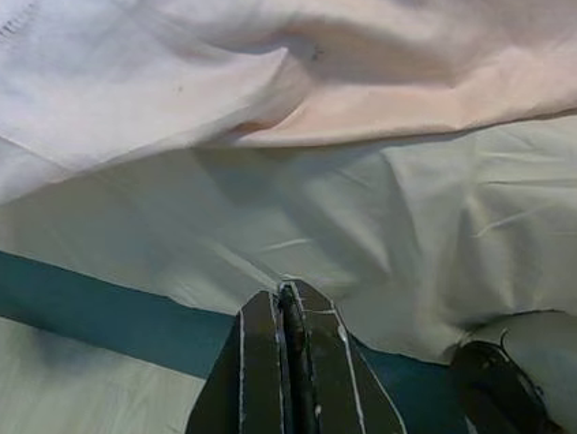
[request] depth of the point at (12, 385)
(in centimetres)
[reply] The camera is 65.2 centimetres from the point at (12, 385).
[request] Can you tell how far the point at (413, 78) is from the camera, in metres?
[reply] About 0.353 metres from the camera.
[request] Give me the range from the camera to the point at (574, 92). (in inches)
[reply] 14.0 inches, roughly.
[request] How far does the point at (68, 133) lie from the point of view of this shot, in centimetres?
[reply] The camera is 29.3 centimetres from the point at (68, 133).
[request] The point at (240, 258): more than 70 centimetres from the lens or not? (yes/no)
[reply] no
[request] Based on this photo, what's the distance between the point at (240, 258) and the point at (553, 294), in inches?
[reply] About 8.8 inches, straight-line.
